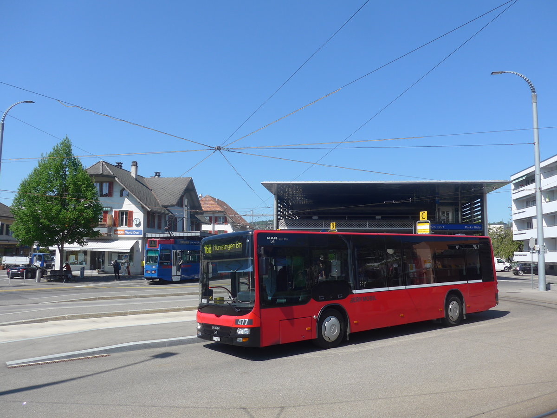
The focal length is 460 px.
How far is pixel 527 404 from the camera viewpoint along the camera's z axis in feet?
19.2

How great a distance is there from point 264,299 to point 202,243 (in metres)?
2.50

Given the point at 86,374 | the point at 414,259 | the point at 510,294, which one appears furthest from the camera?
the point at 510,294

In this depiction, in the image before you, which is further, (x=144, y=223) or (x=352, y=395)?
(x=144, y=223)

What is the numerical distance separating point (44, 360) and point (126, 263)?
40.6 meters

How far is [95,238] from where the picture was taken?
48.8 metres

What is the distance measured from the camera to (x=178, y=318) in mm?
13719

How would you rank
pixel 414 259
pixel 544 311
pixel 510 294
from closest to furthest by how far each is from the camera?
pixel 414 259 → pixel 544 311 → pixel 510 294

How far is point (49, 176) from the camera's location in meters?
39.2

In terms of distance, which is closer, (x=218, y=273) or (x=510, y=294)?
(x=218, y=273)

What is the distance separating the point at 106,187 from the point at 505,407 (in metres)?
49.5

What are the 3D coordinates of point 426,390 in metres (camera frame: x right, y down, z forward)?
(2.08, 2.55, 6.46)

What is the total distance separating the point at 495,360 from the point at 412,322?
11.0ft

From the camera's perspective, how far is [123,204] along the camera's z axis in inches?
1949

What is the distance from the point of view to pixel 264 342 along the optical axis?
867 cm

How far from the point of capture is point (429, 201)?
4606cm

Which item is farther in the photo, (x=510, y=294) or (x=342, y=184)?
(x=342, y=184)

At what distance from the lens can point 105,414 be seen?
5.45m

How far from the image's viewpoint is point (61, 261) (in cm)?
4162

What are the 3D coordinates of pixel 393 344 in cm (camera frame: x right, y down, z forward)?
(254, 299, 1009)

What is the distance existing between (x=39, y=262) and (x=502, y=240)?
2562 inches

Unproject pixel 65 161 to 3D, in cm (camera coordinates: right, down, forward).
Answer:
(-1843, -412, 3975)

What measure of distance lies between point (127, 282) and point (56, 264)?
16.7 m
